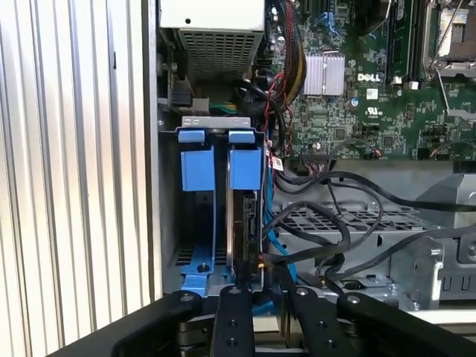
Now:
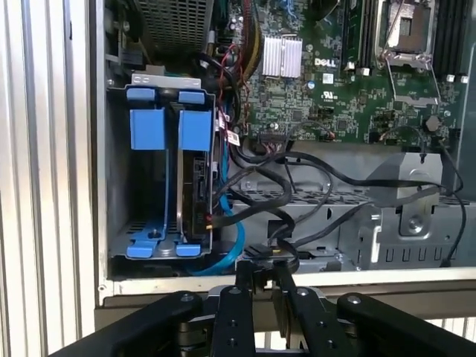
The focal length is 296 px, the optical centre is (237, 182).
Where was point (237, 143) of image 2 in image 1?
[281, 168]
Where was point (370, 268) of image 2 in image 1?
[431, 306]
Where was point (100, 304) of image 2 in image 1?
hidden
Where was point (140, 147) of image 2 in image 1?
[191, 189]
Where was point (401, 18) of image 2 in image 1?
[453, 24]
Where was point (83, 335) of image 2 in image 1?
hidden
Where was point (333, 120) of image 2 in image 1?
[378, 137]
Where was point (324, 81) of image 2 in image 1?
[368, 97]
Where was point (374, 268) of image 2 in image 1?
[436, 307]
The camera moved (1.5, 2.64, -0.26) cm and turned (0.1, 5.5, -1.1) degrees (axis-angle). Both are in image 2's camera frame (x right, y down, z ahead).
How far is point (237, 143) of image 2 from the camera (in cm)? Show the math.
Match in image 1: (281, 168)
Lens distortion: small
Without the rotation = (281, 168) rotated by (-0.1, -5.5, 1.1) degrees = (253, 169)
Shift in y = 169 - 143 = 26 px
Pixels from centre = 169 - 182 = -13 px
Depth = (focal length * move down - pixels from centre * move ahead) / shift = (296 * 2.64 - (-13) * (-0.26)) / 26 = (781.44 - 3.38) / 26 = 778.06 / 26 = 29.9 cm
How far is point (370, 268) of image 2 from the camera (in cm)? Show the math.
Match in image 1: (431, 306)
Lens distortion: small
Without the rotation = (431, 306) rotated by (-0.1, -5.5, 1.1) degrees = (391, 303)
Shift in y = 303 - 268 = 35 px
Pixels from centre = 303 - 182 = 121 px
Depth = (focal length * move down - pixels from centre * move ahead) / shift = (296 * 2.64 - 121 * (-0.26)) / 35 = (781.44 - (-31.46)) / 35 = 812.9 / 35 = 23.2 cm
